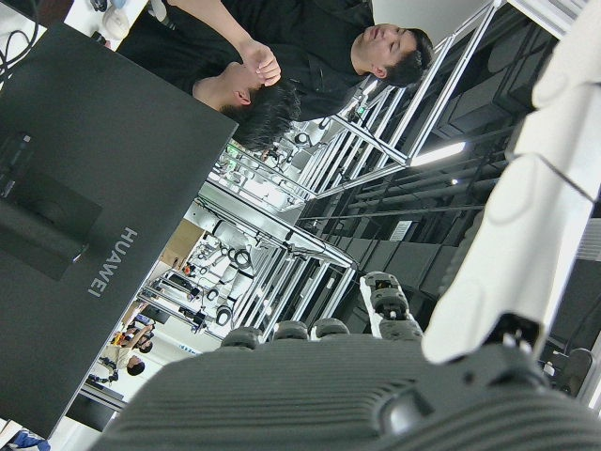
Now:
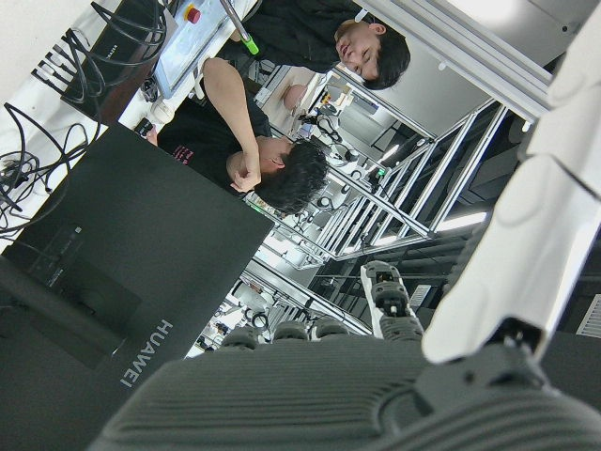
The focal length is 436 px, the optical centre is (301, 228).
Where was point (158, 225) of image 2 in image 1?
[113, 130]
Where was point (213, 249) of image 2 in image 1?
[174, 153]
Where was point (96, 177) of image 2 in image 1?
[41, 81]
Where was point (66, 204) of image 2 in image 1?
[10, 111]
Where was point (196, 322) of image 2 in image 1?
[162, 230]
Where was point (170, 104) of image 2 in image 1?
[124, 16]
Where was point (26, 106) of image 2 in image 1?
out of view
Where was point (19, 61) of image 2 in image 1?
out of view
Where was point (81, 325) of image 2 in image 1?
[37, 231]
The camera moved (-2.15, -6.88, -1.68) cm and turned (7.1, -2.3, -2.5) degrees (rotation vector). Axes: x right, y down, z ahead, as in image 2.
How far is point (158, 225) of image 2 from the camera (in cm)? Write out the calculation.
Same point in image 1: (113, 130)
Lens distortion: small
Corrected for the turn = (113, 130) rotated by (-7.1, 2.3, 2.5) degrees = (140, 179)
Shift in y = 179 - 225 = -46 px
Pixels from centre = 179 - 228 = -49 px
Depth = (focal length · move down - pixels from centre · move ahead) / shift = (436 · (-6.88) - (-49) · (-1.68)) / (-46) = (-2999.68 - 82.32) / (-46) = -3082 / (-46) = 67.0 cm
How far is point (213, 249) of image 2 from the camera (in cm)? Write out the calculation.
Same point in image 1: (174, 153)
Lens distortion: small
Corrected for the turn = (174, 153) rotated by (-7.1, 2.3, 2.5) degrees = (197, 203)
Shift in y = 203 - 249 = -46 px
Pixels from centre = 203 - 228 = -25 px
Depth = (focal length · move down - pixels from centre · move ahead) / shift = (436 · (-6.88) - (-25) · (-1.68)) / (-46) = (-2999.68 - 42) / (-46) = -3041.68 / (-46) = 66.1 cm
